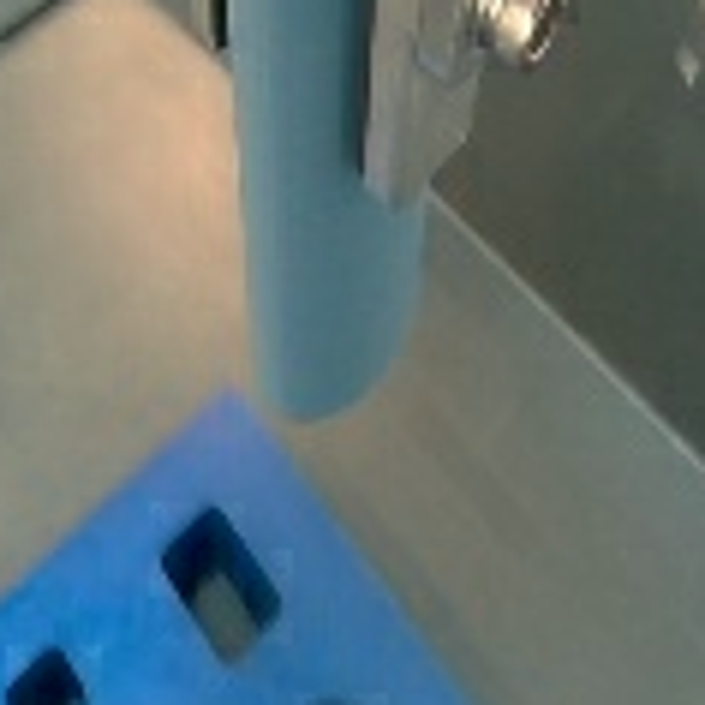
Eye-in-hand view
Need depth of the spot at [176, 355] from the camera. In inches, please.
~17.5 inches

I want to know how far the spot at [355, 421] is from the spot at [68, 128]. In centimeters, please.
~20.5 centimeters

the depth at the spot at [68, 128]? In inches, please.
~19.6 inches

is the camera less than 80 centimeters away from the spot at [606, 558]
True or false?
true

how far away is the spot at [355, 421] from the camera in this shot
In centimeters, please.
~43.9 centimeters

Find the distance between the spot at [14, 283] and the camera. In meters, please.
~0.454 meters

